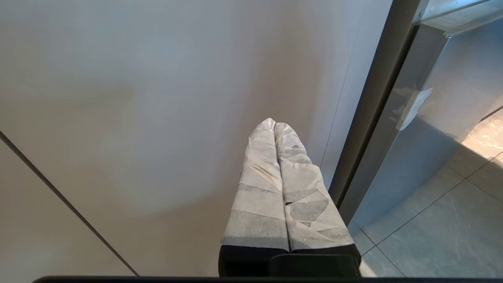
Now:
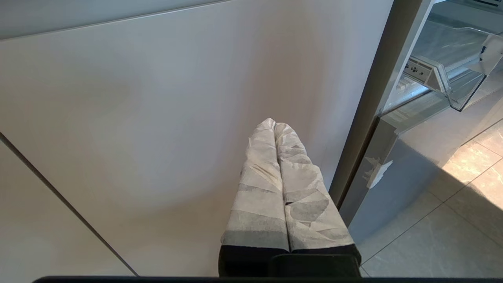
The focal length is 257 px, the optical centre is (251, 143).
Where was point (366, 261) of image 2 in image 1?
[382, 241]
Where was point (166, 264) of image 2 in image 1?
[134, 219]
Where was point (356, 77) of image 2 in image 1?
out of view
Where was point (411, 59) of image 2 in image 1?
out of view
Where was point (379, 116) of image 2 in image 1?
[417, 25]
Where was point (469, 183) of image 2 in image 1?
[493, 158]
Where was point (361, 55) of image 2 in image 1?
out of view
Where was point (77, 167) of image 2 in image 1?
out of view
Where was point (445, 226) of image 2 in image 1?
[470, 204]
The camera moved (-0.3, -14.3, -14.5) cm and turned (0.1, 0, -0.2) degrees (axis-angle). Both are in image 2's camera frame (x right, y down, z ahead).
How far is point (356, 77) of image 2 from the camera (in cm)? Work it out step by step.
In image 1: out of view, so can't triangulate
Depth ~ 48.8 cm
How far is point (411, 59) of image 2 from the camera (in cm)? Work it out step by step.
In image 1: out of view, so can't triangulate
Depth ~ 53.4 cm
